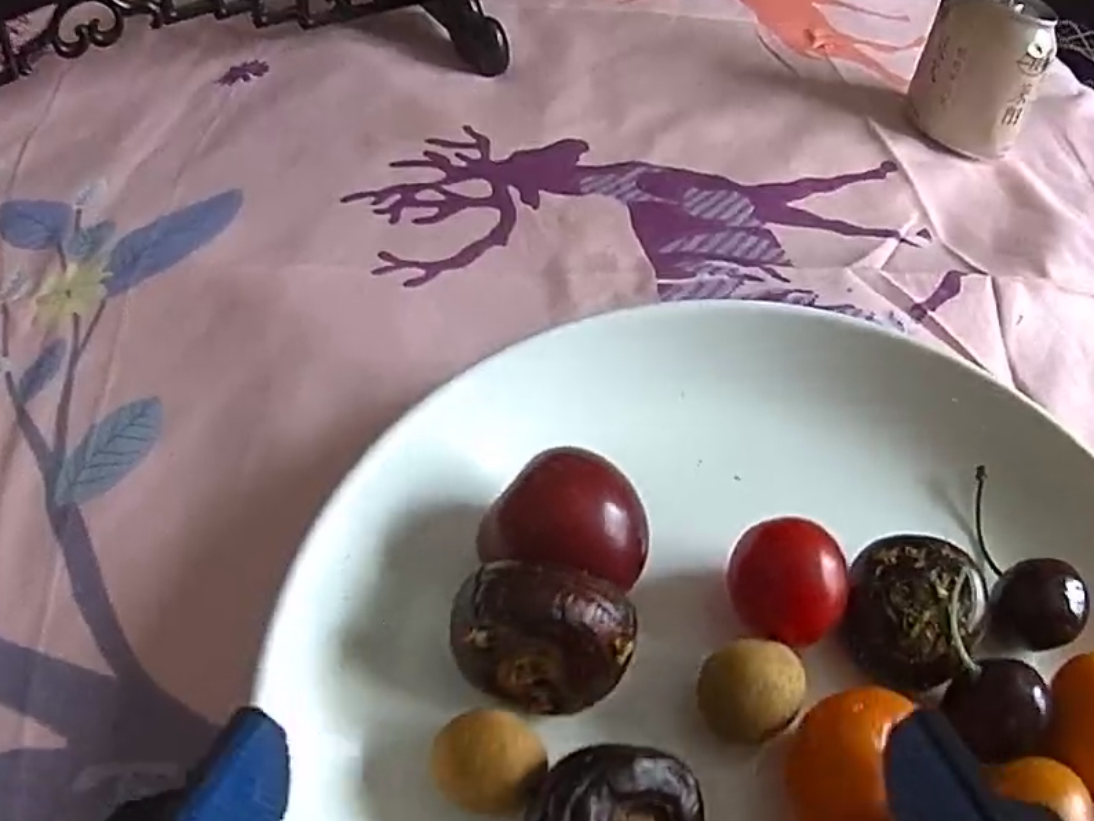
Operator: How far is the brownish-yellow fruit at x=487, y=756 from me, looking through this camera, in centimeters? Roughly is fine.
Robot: 17
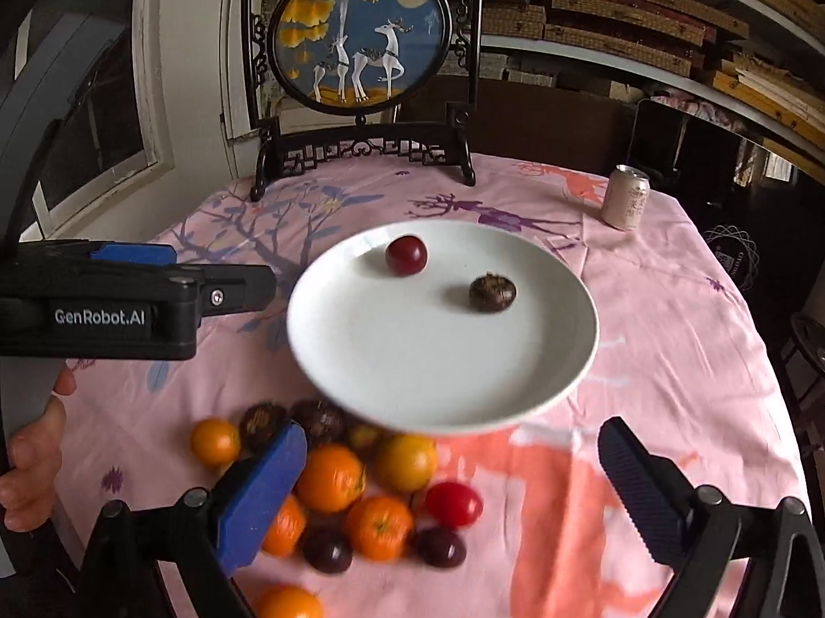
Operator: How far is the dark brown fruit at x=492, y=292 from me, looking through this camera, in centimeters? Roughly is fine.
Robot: 30
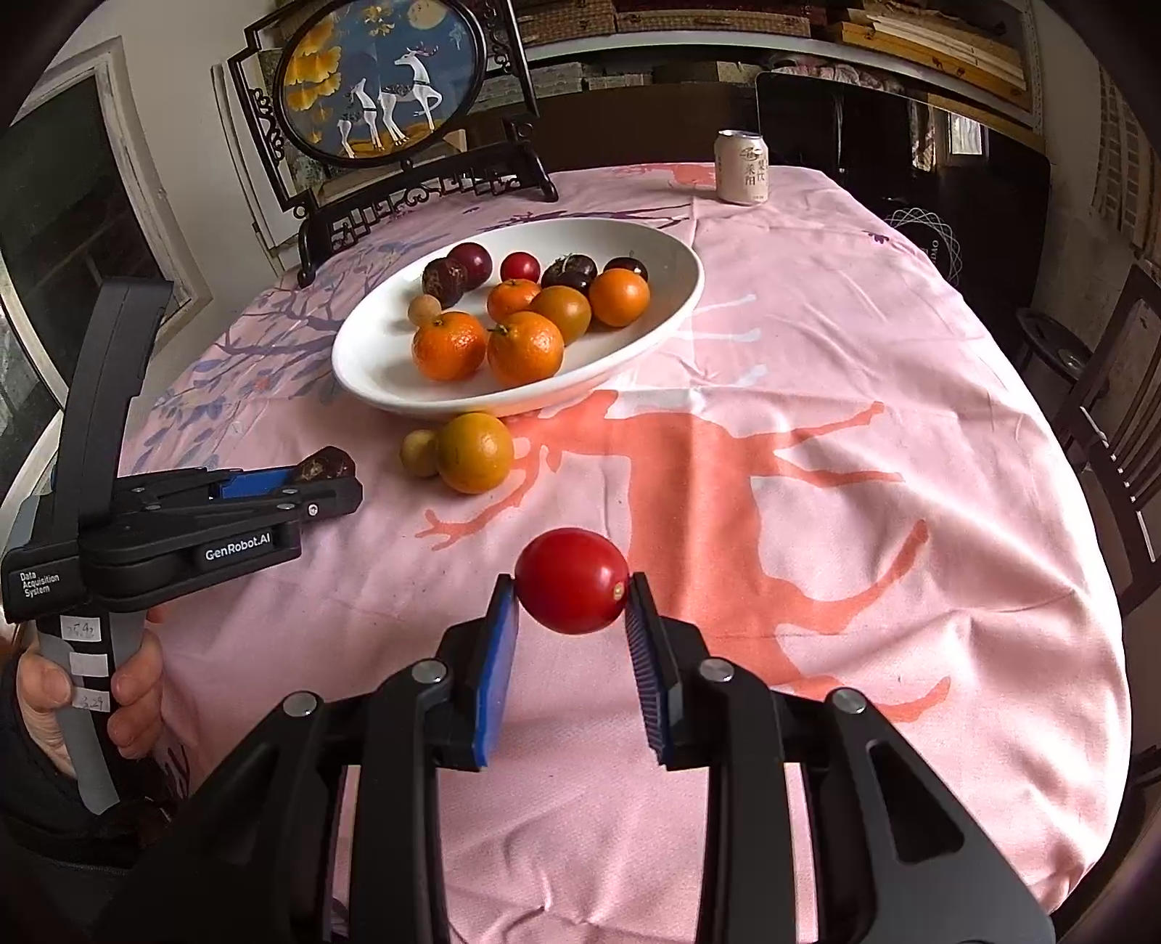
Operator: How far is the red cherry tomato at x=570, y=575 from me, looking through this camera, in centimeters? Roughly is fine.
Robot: 11
